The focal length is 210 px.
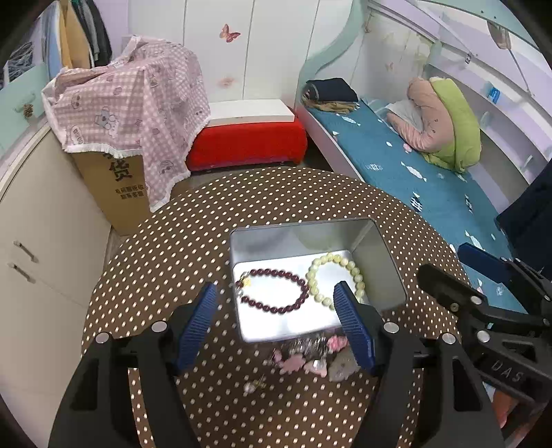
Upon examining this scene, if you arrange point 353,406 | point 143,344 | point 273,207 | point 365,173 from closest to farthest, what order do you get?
1. point 143,344
2. point 353,406
3. point 273,207
4. point 365,173

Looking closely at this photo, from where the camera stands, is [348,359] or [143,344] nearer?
[143,344]

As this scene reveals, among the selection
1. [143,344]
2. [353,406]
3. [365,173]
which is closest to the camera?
[143,344]

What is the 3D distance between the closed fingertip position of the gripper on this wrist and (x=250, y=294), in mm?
93

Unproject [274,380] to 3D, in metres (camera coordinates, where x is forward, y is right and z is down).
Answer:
(0.167, -0.003, 0.142)

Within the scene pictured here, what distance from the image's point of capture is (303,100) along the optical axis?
1.246 metres

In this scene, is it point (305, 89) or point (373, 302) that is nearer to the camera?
point (373, 302)

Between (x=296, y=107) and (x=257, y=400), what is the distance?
1.631 metres

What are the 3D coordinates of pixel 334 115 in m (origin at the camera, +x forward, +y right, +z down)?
(1.171, 0.364, -0.731)

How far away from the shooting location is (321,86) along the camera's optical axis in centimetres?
111.0

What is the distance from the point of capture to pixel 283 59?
1085mm

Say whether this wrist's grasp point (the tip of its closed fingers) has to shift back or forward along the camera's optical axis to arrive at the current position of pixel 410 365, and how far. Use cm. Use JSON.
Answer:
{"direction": "back", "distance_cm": 8.0}

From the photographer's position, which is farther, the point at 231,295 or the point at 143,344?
the point at 231,295

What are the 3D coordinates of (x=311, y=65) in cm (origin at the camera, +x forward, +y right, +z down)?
(112.7, 23.3, -113.2)

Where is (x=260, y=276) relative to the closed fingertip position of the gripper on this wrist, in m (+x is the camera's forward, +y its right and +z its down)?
(0.095, -0.017, 0.015)

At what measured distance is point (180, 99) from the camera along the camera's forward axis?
736 mm

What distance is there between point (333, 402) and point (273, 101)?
61.38 inches

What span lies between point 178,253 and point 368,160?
0.950 m

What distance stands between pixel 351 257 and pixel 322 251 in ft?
0.130

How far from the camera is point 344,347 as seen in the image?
7.46 inches

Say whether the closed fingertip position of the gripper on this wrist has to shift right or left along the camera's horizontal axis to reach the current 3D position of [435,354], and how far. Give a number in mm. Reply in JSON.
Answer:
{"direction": "right", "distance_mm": 62}

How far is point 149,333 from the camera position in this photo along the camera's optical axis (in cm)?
6.6

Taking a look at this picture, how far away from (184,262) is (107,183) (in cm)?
85.2

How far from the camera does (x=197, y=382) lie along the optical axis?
155mm

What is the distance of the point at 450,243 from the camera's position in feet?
2.218

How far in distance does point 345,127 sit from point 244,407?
1287 millimetres

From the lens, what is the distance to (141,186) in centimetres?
79.5
